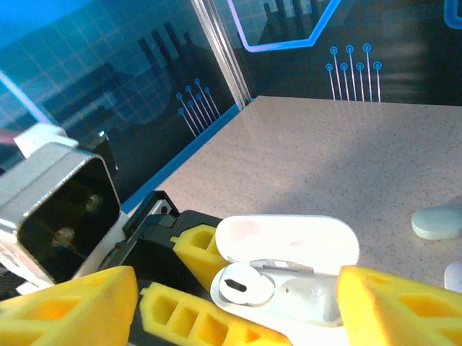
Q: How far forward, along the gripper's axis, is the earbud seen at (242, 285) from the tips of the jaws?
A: 1.2 cm
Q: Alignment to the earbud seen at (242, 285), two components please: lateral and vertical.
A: 0.3 cm to the right, then 1.5 cm down
